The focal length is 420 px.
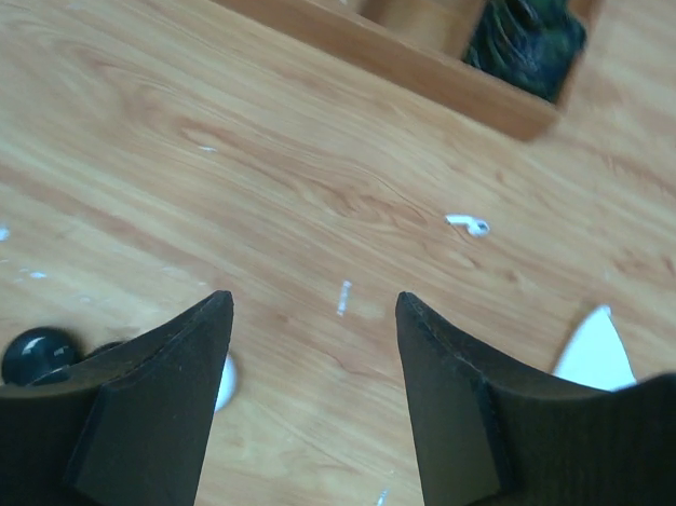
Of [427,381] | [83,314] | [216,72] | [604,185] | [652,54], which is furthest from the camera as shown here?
[652,54]

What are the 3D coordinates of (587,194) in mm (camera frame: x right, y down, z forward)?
(213, -50, 357)

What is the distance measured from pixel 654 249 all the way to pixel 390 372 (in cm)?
25.1

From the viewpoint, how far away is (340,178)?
334 mm

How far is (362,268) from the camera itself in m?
0.32

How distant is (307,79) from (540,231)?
23.0 cm

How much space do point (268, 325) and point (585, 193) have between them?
28.6 cm

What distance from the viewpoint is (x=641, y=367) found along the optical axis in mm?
335

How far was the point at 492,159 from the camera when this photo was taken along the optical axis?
1.157 ft

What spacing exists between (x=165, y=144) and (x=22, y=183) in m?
0.11

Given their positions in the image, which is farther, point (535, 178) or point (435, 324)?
point (535, 178)

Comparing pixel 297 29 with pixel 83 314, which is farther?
pixel 297 29

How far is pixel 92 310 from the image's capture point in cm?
29.4

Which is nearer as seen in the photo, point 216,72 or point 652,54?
point 216,72

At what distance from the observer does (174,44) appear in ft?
1.11

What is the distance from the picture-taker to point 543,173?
1.168 feet

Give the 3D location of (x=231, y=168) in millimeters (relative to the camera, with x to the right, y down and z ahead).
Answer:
(-83, -66, 325)

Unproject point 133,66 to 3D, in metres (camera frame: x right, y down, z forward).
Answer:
(-0.164, -0.150, 0.330)

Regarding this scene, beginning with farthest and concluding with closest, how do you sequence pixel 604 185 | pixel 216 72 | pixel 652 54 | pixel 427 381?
pixel 652 54 → pixel 604 185 → pixel 216 72 → pixel 427 381

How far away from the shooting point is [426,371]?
0.354 feet

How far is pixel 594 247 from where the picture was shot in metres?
0.35

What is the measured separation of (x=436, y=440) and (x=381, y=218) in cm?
24.5

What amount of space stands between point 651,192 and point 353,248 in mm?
269
